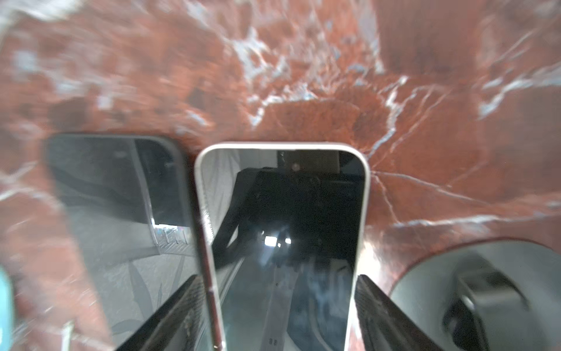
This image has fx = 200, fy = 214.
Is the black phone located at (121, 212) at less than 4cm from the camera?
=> nope
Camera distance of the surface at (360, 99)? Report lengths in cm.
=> roughly 7.7cm
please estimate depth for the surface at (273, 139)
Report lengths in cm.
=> roughly 8.6cm
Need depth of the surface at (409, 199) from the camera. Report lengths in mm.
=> roughly 87mm
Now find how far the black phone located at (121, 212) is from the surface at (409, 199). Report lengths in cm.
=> roughly 13.5cm
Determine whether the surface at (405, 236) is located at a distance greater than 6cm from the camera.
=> yep
